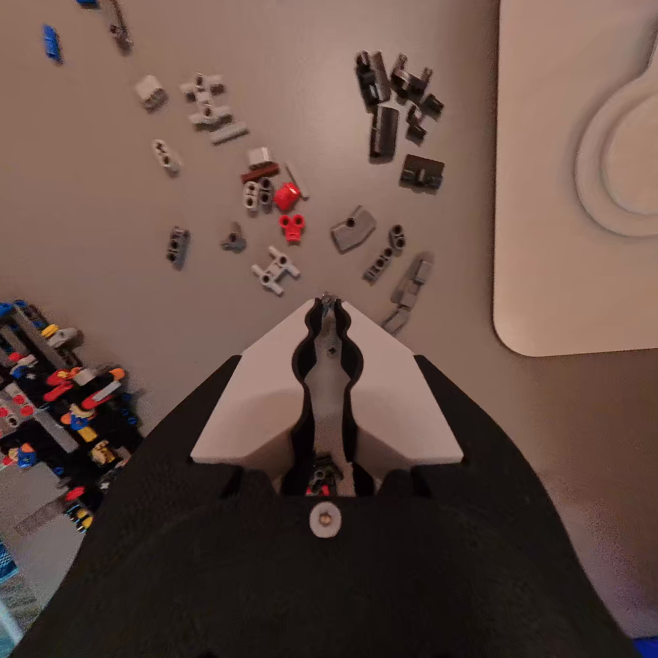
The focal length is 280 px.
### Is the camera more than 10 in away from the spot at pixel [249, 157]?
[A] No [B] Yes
[A]

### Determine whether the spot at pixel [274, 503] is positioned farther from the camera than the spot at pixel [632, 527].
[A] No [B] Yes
[A]

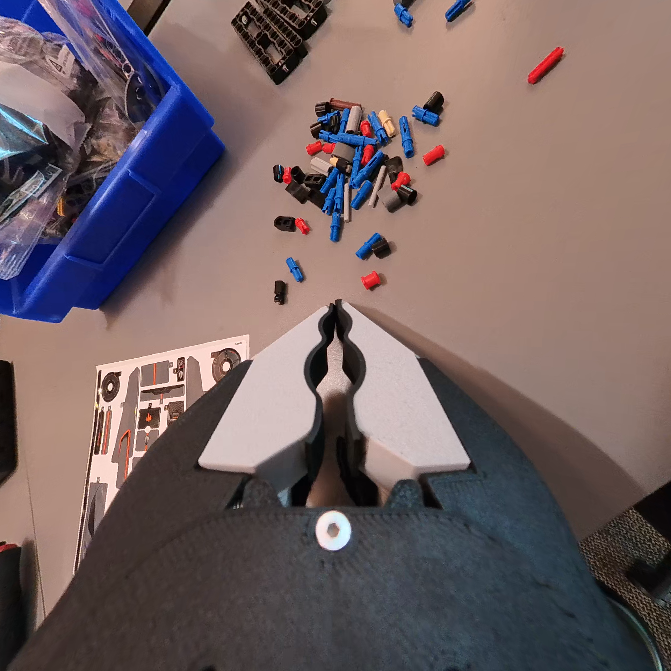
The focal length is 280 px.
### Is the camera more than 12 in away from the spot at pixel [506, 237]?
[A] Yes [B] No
[B]

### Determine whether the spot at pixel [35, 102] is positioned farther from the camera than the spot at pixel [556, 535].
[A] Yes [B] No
[A]

